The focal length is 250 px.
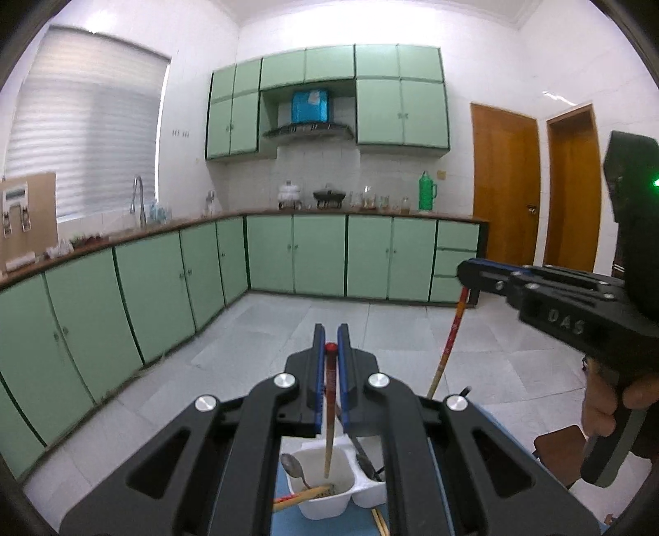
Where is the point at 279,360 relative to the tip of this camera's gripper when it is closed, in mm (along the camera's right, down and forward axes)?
(-300, 492, 1273)

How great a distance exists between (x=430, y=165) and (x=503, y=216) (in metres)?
0.98

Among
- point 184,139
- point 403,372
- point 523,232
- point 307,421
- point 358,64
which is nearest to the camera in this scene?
point 307,421

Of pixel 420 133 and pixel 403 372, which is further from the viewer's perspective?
pixel 420 133

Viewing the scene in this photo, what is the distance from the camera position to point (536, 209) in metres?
2.11

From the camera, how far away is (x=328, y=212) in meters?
2.06

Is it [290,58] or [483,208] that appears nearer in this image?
[290,58]

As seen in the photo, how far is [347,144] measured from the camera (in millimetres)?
2386

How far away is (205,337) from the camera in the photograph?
5.227 ft

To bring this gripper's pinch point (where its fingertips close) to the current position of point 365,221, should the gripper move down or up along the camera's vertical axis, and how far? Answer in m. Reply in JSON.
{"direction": "up", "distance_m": 0.429}

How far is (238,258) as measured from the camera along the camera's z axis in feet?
7.22

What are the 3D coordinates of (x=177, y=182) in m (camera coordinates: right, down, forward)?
(-1.423, -0.813, 1.941)

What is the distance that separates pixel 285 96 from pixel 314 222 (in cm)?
144.8

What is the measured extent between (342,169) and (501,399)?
7.857 feet

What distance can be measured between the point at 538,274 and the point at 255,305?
2.20 m

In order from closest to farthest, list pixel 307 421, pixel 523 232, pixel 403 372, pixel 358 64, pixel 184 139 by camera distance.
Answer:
pixel 307 421 < pixel 403 372 < pixel 358 64 < pixel 184 139 < pixel 523 232

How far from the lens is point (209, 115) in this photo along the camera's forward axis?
2.13 metres

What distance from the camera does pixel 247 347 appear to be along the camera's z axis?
1.52 meters

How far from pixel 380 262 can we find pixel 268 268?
103.3 centimetres

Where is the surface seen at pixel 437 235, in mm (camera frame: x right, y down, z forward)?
(859, -281, 1906)

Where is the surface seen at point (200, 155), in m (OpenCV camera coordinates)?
(-1.352, -1.192, 2.188)

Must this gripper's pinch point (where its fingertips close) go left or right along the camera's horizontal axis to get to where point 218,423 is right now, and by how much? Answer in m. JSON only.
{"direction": "left", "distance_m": 0.032}

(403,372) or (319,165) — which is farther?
(319,165)

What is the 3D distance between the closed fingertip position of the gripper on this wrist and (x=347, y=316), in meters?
1.88

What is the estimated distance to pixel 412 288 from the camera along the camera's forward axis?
2081 millimetres

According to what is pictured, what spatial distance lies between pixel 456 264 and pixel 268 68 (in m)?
2.56

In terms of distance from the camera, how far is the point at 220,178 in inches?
102.86
